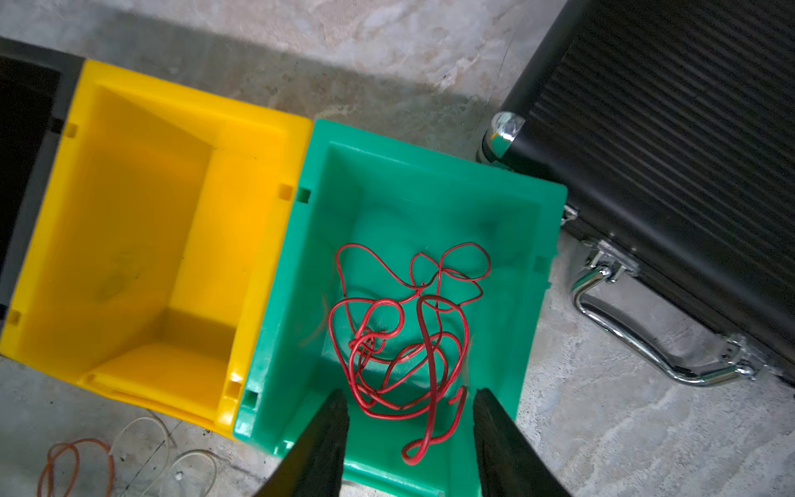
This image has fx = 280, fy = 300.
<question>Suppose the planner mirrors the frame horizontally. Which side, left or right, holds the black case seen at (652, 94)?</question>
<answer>left</answer>
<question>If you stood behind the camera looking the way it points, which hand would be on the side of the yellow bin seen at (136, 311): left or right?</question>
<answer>left</answer>
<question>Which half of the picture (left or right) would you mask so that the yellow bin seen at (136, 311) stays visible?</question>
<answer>right</answer>
